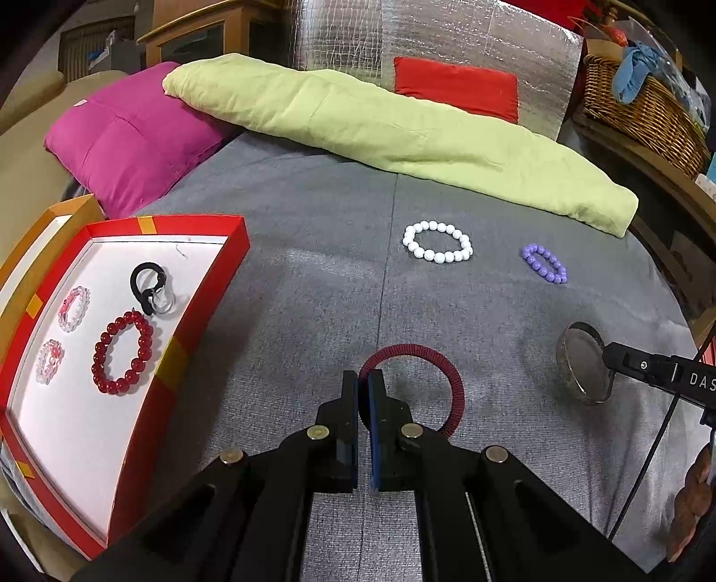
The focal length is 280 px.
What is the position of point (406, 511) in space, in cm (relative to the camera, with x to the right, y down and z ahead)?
(2.4, 10.2, 10.8)

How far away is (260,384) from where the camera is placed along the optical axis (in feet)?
0.479

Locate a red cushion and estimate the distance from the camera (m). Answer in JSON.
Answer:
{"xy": [457, 90], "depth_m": 0.601}

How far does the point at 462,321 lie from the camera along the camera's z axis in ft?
0.618

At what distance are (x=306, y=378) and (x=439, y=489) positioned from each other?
0.372 feet

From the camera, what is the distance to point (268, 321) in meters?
0.175

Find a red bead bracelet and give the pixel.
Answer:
(122, 354)

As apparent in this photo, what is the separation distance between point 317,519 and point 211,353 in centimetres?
11.6

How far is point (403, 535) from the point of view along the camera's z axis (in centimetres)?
10.0

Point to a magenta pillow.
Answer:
[129, 139]

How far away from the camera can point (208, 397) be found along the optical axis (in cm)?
13.6

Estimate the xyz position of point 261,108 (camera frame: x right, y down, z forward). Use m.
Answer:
(-0.134, -0.278, 0.293)

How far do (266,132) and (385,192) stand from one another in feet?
0.670

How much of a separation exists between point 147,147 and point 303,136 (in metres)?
0.238

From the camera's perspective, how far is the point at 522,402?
14.6 centimetres

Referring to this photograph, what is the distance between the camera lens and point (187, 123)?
0.298 m

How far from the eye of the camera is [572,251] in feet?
0.909

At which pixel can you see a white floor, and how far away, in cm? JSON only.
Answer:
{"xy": [160, 332], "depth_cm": 15.5}

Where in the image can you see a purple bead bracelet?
(544, 263)

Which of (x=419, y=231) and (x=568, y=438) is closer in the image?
(x=568, y=438)

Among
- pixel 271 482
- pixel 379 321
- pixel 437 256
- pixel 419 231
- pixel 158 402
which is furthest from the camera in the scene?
pixel 419 231

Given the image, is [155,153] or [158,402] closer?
[158,402]

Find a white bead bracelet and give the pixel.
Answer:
(437,242)
